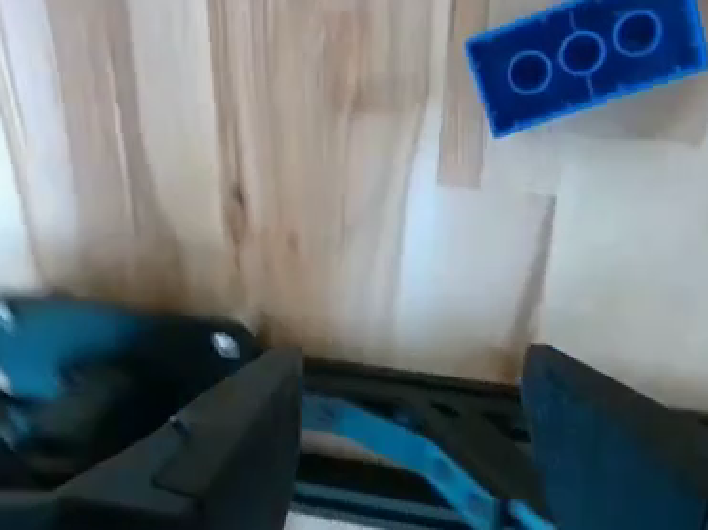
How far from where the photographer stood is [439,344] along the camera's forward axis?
0.262 metres

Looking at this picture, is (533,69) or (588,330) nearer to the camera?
(533,69)

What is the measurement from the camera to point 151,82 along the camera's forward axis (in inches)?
9.54

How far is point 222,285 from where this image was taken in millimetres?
272

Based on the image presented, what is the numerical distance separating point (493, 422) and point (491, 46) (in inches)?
5.78

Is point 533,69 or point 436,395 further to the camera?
point 436,395

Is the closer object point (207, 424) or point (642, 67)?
point (207, 424)

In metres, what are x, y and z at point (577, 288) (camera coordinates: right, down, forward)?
(0.087, 0.009, 0.240)

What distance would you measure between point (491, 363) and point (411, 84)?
0.392ft

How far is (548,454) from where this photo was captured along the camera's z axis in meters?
0.096

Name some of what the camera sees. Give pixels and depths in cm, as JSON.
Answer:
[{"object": "desk", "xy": [323, 111], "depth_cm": 23.2}, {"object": "blue block", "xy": [588, 46], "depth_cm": 18.7}]

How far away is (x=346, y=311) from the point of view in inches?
10.40

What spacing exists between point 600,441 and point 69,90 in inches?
9.63

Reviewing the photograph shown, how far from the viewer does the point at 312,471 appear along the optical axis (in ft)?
0.953

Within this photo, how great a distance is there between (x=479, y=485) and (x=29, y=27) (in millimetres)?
246

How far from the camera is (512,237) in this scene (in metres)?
0.237

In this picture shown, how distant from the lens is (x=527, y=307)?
248 mm

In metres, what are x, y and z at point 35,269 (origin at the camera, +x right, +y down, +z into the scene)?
(-0.149, 0.002, 0.291)
